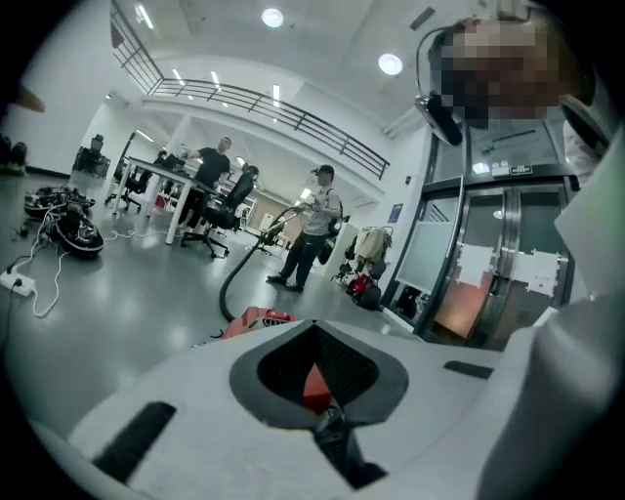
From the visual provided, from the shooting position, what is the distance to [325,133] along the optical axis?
329.1 cm

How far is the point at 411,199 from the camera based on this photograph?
2629 mm

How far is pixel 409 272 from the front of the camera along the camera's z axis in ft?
8.124

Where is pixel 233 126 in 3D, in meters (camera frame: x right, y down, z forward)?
(-1.799, -2.808, 2.545)

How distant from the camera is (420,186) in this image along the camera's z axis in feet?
8.668

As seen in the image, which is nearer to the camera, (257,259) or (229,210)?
(229,210)

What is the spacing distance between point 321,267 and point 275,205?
15.377ft

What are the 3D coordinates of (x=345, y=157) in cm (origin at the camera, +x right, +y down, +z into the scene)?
(85.6, -240.0, 345.7)

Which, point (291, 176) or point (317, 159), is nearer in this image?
point (317, 159)

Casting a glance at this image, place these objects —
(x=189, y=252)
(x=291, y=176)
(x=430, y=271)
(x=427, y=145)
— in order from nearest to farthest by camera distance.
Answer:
(x=189, y=252) < (x=430, y=271) < (x=427, y=145) < (x=291, y=176)

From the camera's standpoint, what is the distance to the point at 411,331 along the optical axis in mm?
1880

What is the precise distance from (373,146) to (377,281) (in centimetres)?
379.3

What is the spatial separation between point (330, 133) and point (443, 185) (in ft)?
9.738

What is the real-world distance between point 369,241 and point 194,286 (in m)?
2.688

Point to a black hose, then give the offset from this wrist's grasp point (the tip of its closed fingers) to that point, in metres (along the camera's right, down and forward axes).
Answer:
(225, 289), offset (-0.667, 0.254, 0.884)

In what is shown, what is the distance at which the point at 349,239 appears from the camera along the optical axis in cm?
407.1

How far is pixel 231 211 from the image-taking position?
1649 millimetres

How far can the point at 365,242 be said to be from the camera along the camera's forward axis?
109.18 inches
